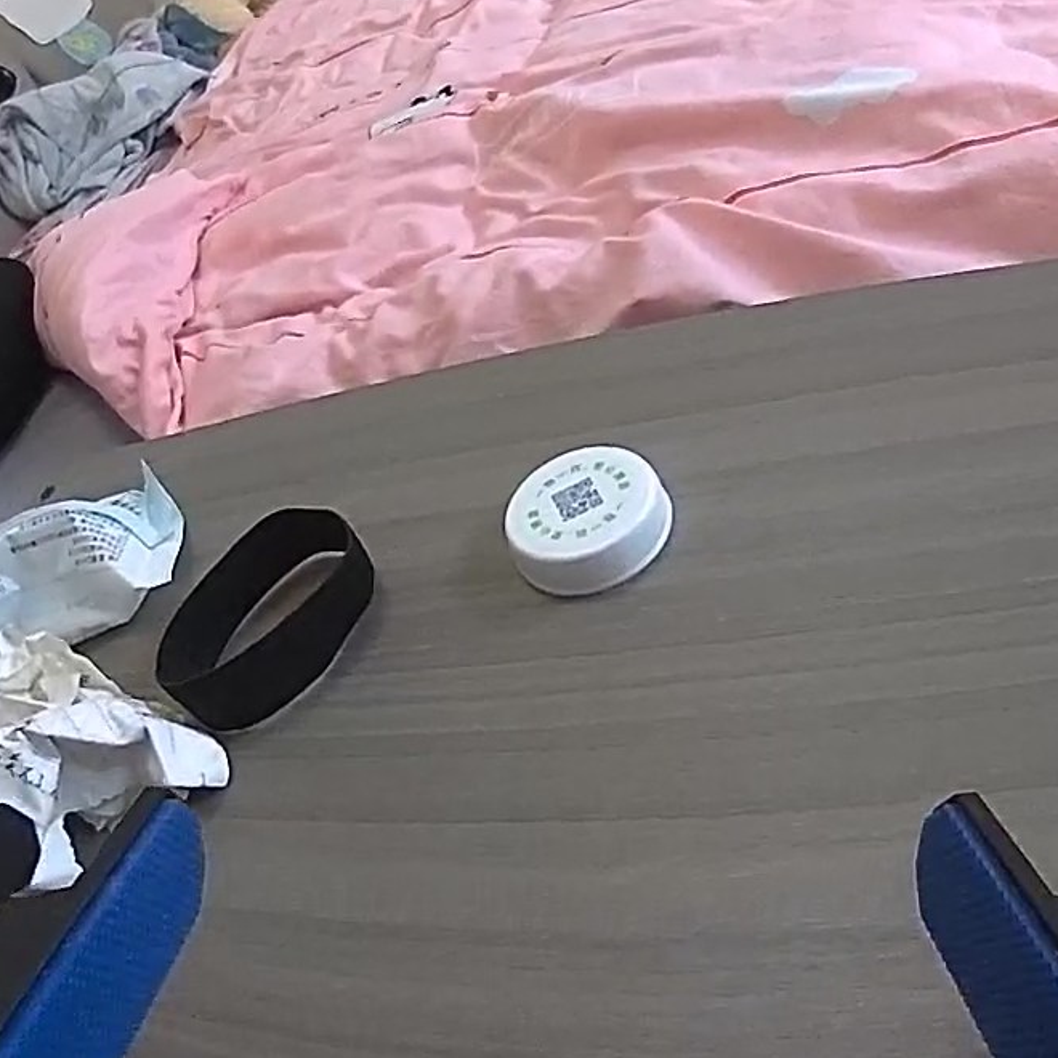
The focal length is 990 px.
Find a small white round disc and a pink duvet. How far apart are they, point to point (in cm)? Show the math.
Small white round disc: at (592, 513), depth ~ 23.0 cm
Pink duvet: at (975, 7), depth ~ 57.2 cm
Offset across the image ~ 45.8 cm
Depth offset = 57.2 - 23.0 = 34.2 cm
Straight-line distance = sqrt(offset across the image**2 + depth offset**2) = sqrt(45.8**2 + 34.2**2) = 57.2 cm
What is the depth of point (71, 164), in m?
1.469
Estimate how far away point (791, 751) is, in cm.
18.3
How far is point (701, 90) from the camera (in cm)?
57.8
